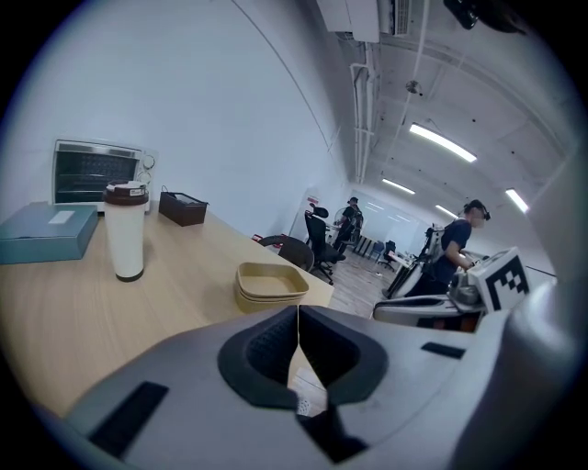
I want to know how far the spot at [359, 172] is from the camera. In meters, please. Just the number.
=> 4.23
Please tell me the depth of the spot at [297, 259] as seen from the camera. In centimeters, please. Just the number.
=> 120
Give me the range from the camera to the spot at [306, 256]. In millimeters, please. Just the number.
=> 1155
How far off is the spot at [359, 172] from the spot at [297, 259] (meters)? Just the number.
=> 4.40
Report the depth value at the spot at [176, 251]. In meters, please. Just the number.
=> 0.33
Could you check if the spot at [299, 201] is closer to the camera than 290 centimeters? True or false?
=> True.
